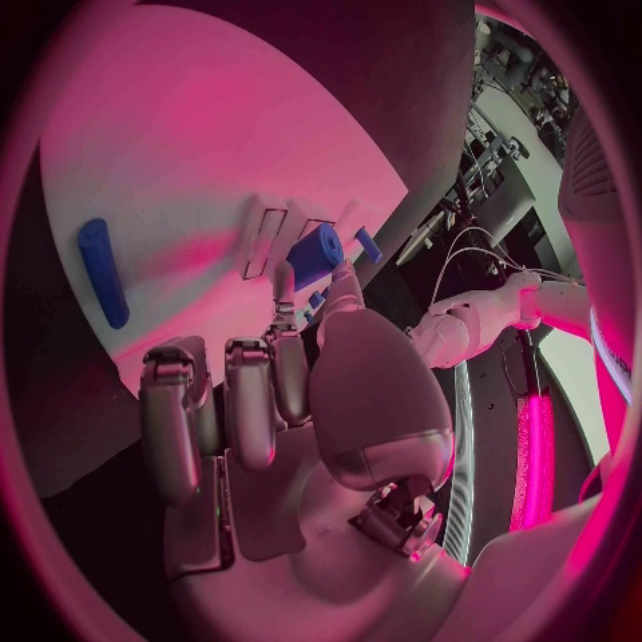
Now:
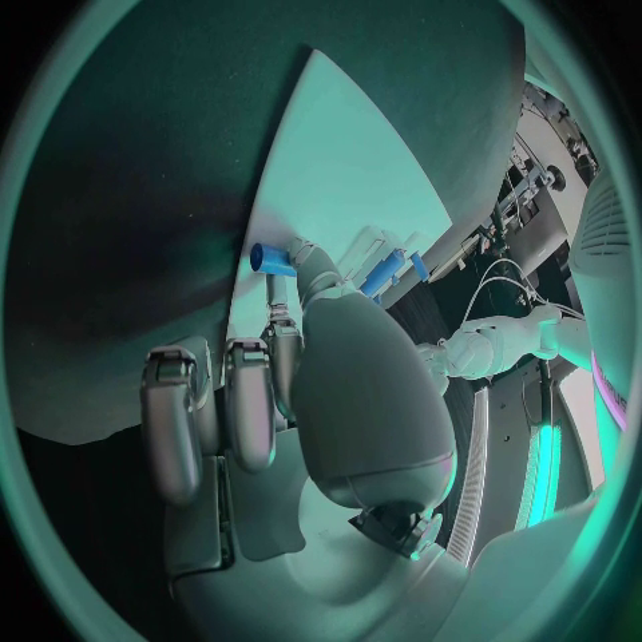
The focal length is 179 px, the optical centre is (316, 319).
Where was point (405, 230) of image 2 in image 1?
[333, 197]
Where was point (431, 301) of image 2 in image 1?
[402, 285]
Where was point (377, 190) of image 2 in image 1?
[241, 132]
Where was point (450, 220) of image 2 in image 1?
[405, 187]
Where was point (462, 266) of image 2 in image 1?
[429, 245]
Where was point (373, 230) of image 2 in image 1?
[262, 198]
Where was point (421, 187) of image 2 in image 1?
[337, 124]
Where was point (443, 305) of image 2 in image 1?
[413, 287]
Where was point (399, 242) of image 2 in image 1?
[320, 212]
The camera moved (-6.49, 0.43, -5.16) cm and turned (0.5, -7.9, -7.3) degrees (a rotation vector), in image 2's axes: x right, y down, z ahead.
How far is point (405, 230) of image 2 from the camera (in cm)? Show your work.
Match in image 1: (333, 197)
Lens distortion: too large to triangulate
Depth by eye ≈ 20.0 cm
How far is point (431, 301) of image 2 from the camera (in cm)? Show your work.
Match in image 1: (402, 285)
Lens distortion: too large to triangulate
Depth by eye ≈ 227.5 cm
